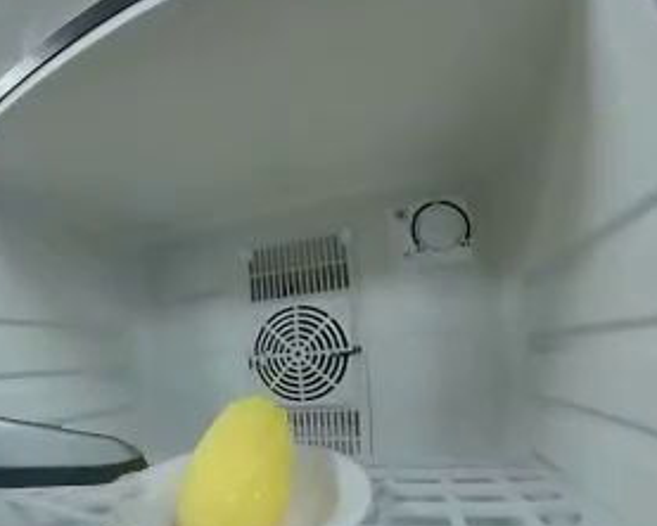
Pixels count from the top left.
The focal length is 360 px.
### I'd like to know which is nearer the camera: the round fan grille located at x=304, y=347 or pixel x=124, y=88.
Pixel x=124, y=88

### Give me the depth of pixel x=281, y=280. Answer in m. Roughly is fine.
0.31 metres

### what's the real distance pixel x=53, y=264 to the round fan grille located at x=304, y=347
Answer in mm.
221 millimetres

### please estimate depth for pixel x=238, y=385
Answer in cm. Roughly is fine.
30 centimetres

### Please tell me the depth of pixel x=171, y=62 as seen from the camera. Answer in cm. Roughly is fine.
16 centimetres

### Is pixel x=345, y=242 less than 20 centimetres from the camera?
No

